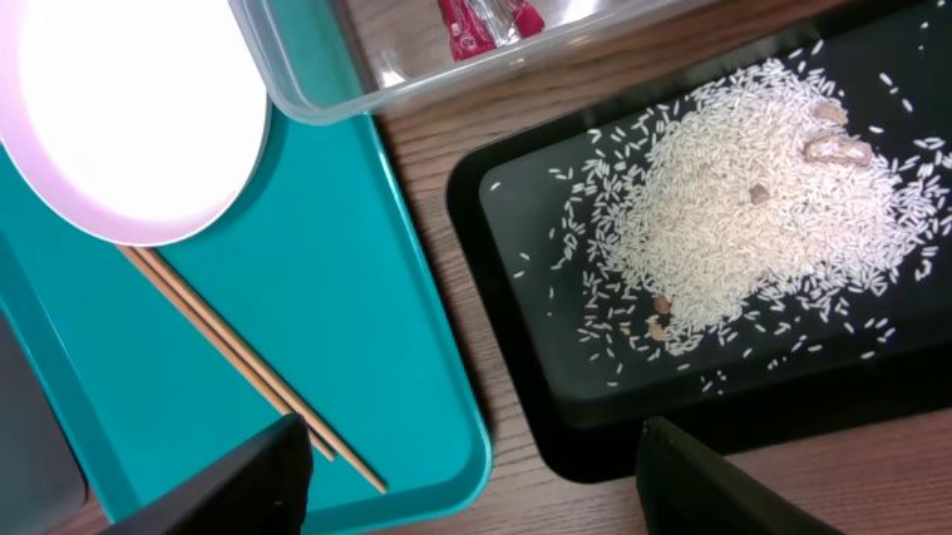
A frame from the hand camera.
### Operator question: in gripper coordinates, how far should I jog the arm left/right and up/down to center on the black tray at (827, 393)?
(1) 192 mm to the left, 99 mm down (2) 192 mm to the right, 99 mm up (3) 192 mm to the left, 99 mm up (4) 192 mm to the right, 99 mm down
(4) 192 mm to the right, 99 mm down

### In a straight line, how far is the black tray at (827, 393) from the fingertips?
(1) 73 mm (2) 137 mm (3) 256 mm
(3) 256 mm

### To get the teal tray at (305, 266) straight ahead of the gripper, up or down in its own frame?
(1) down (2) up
(1) down

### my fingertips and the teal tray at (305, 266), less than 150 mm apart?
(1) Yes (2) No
(2) No

